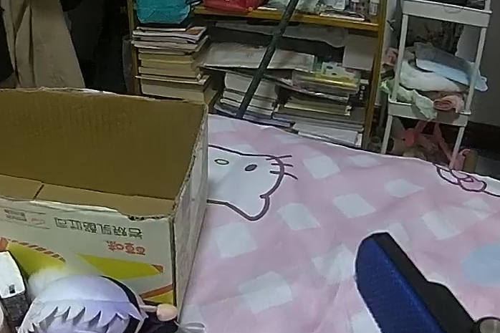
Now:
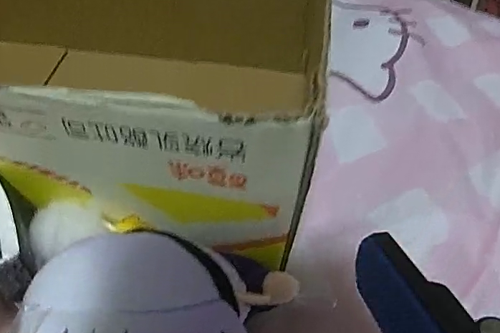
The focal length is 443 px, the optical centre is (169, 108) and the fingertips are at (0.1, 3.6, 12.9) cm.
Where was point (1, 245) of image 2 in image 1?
[13, 286]
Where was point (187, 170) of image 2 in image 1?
[115, 245]
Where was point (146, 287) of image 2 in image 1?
[91, 291]
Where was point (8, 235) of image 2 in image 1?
[17, 281]
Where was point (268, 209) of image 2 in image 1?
[157, 267]
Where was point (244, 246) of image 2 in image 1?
[150, 294]
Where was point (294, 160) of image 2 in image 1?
[165, 238]
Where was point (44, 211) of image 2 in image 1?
[36, 274]
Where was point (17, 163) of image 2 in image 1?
[23, 244]
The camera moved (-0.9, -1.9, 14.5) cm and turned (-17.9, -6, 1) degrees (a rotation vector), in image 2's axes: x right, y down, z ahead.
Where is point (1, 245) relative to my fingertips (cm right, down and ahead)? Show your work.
Same point in image 1: (13, 286)
Lens distortion: too large to triangulate
Depth by eye ≈ 15.0 cm
Right of the camera ≈ -6.2 cm
Down from the camera ≈ 5.0 cm
Offset = (right, down, depth) - fingertips = (-6.2, 5.0, 15.0) - (0.1, 3.6, 12.9) = (-6.3, 1.4, 2.1) cm
Would the fingertips close on that exact spot? no
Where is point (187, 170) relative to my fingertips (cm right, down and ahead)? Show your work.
Same point in image 1: (115, 245)
Lens distortion: too large to triangulate
Depth by eye ≈ 13.6 cm
Right of the camera = (x - centre x) · depth / focal length = (187 - 169) · 13.6 / 443 = 0.6 cm
Down from the camera = (y - centre y) · depth / focal length = (170 - 108) · 13.6 / 443 = 1.9 cm
Offset = (right, down, depth) - fingertips = (0.6, 1.9, 13.6) - (0.1, 3.6, 12.9) = (0.5, -1.7, 0.7) cm
Would the fingertips close on that exact spot? maybe
